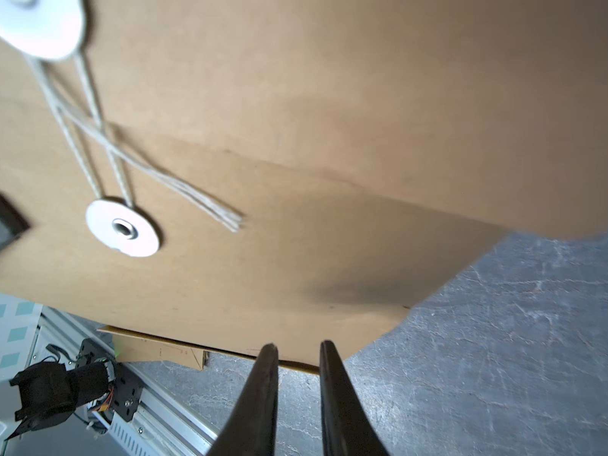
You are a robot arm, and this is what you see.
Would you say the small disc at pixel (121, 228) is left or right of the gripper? Left.
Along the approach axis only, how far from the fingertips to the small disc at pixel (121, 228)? ~16 mm.
